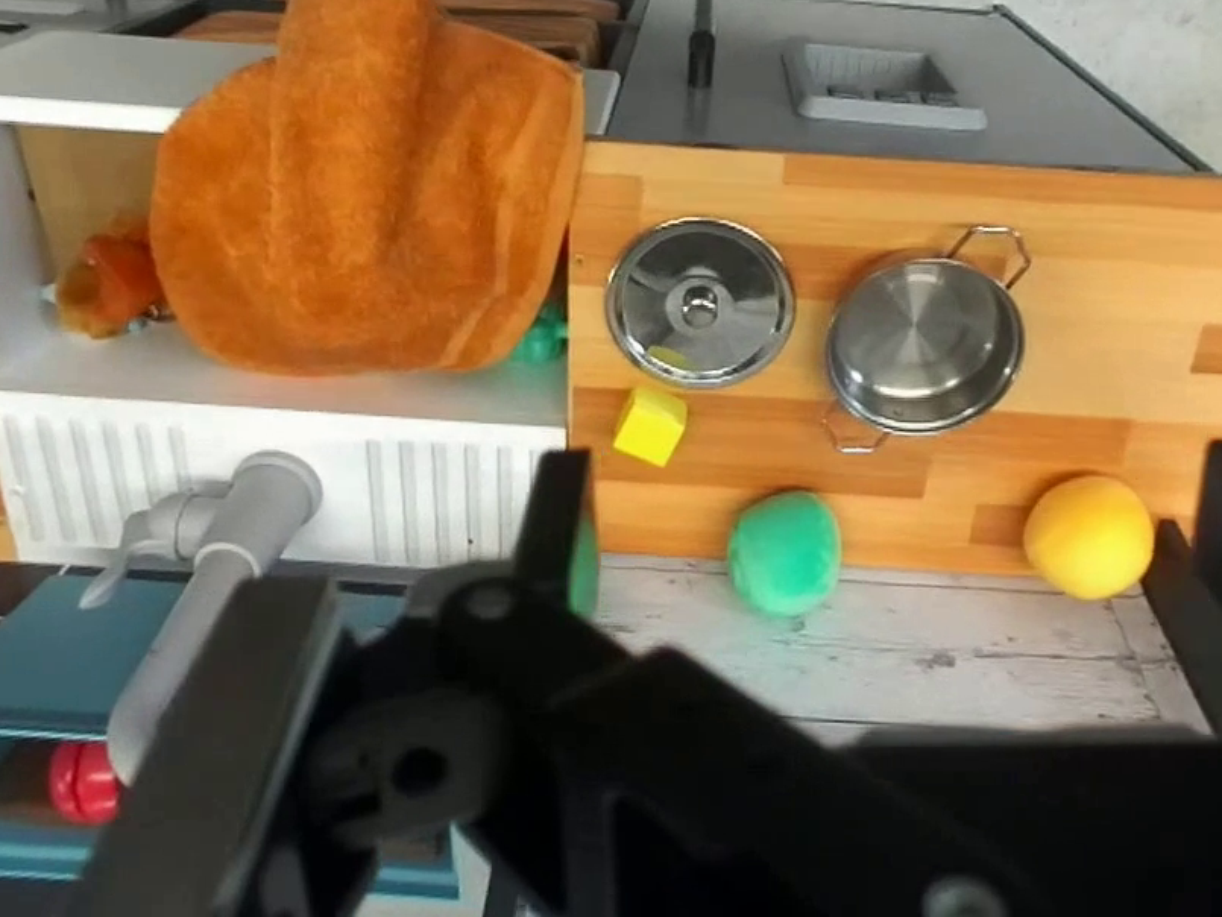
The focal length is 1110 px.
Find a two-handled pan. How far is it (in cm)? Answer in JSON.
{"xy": [926, 348], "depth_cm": 57.9}
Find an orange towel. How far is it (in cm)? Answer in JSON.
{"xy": [359, 175], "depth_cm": 51.9}
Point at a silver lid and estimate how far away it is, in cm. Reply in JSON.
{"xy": [700, 304], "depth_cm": 57.9}
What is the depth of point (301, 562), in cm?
66.6
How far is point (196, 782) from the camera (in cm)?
8.7
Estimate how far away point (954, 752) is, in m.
0.093
